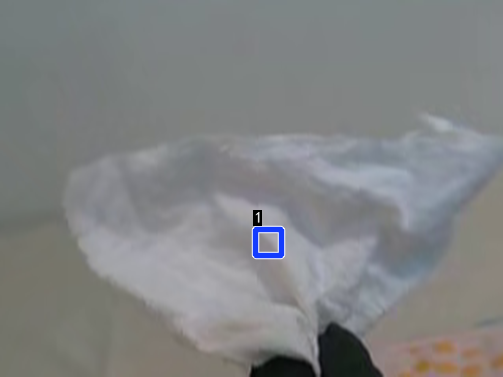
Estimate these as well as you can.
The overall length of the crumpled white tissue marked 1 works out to 6.7cm.
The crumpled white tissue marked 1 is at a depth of 11.3cm.
